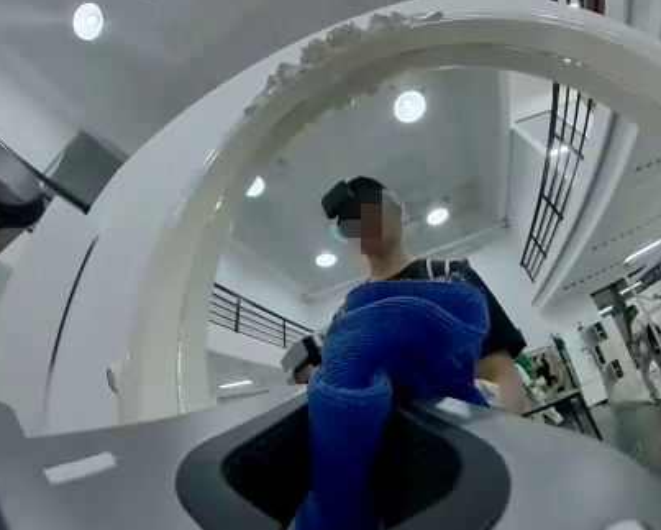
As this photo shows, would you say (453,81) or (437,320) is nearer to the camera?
(437,320)

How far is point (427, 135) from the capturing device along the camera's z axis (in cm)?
415.3

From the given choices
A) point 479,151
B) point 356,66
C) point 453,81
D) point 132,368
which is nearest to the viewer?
point 132,368

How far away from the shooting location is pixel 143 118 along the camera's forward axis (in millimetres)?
3107

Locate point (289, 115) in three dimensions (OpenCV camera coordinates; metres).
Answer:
(-0.061, -0.215, 0.324)

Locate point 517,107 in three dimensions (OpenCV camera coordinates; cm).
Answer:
(322.1, -275.0, 319.2)

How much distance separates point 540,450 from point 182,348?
9.74 inches

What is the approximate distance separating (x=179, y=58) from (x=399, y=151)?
400.6cm

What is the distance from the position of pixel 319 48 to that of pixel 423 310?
39.6cm

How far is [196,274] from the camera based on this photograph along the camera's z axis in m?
0.249

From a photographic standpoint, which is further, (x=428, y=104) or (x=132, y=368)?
(x=428, y=104)

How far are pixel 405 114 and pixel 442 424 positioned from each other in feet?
15.980

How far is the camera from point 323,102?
33.4 centimetres

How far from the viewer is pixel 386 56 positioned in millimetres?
278

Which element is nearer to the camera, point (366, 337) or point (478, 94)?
point (366, 337)

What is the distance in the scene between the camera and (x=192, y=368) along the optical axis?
202 mm

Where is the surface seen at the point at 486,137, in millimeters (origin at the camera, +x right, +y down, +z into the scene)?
(3057, -2539, 4036)

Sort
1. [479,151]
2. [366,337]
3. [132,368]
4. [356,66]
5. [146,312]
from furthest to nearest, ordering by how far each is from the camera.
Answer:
[479,151] → [356,66] → [146,312] → [132,368] → [366,337]

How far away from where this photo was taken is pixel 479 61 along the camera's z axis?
8.66 inches

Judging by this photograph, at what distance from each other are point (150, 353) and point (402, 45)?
449 millimetres

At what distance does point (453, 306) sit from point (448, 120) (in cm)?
510.7

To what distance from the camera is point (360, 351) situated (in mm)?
88

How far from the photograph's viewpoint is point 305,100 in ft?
1.058
